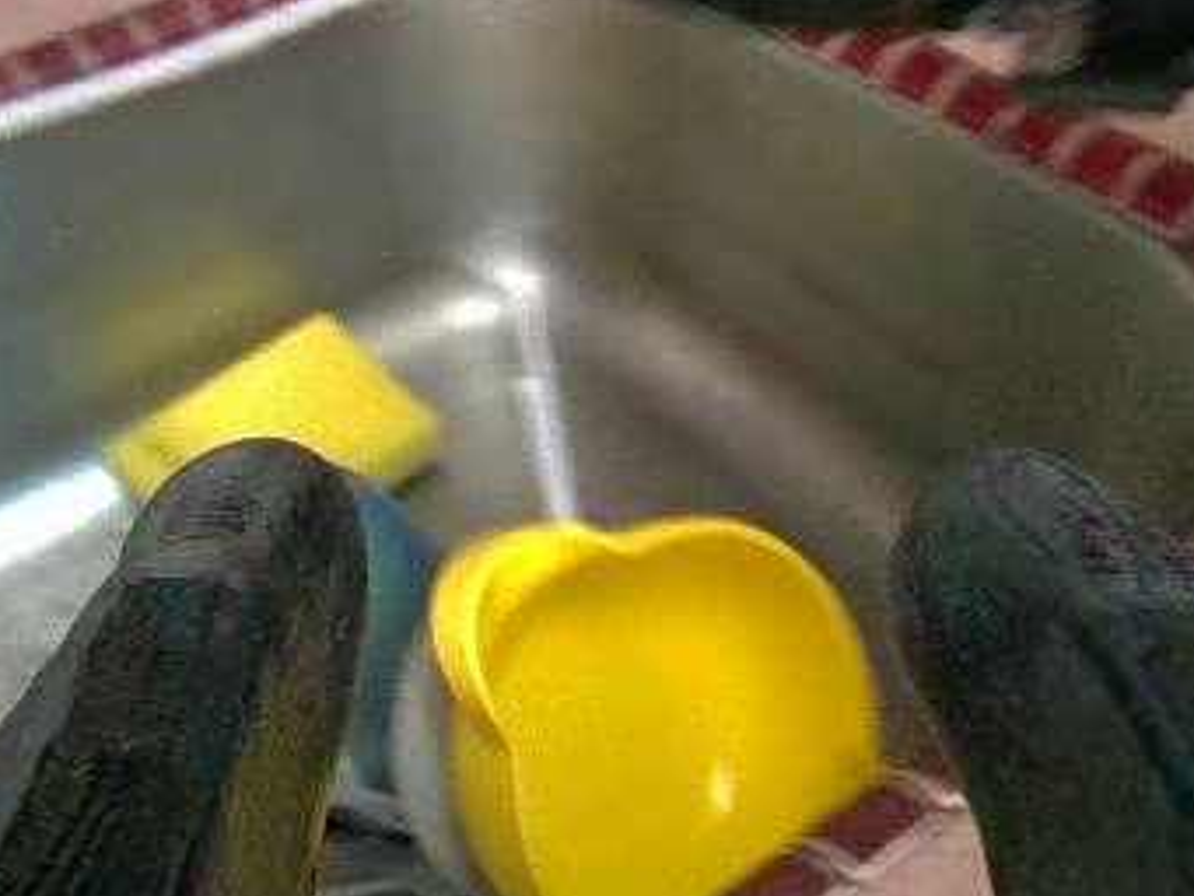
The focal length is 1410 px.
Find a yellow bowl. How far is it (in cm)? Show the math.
Pixel: (667, 708)
Edges: (461, 819), (806, 562)
Apparent span = √((806 − 461)² + (819 − 562)²) = 430 px
Physical span ≈ 10.0 cm
Distance from the camera = focal length × physical span / apparent span = 1410 × 10.0 / 430 = 32.8 cm
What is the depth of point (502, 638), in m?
0.32
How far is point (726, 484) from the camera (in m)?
0.47
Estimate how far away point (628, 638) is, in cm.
33.9
